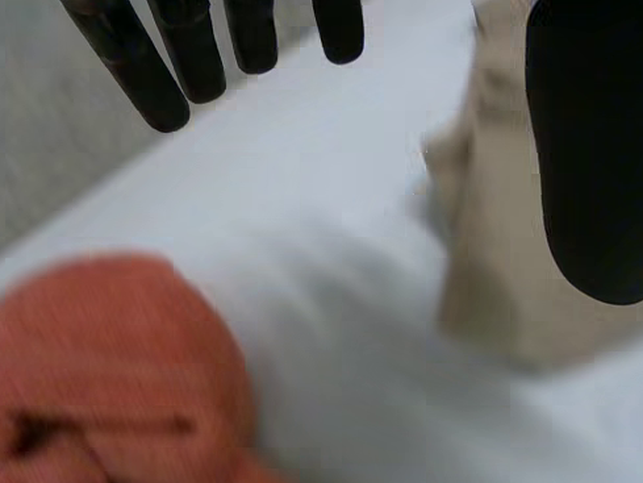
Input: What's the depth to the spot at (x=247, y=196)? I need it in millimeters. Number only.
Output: 422
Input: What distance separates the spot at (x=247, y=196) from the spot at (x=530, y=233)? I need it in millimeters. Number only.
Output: 227
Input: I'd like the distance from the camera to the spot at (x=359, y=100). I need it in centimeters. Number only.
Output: 46.1
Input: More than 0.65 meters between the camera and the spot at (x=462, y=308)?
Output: no
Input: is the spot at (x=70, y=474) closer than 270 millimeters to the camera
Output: yes
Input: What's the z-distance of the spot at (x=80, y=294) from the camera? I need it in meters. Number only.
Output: 0.240
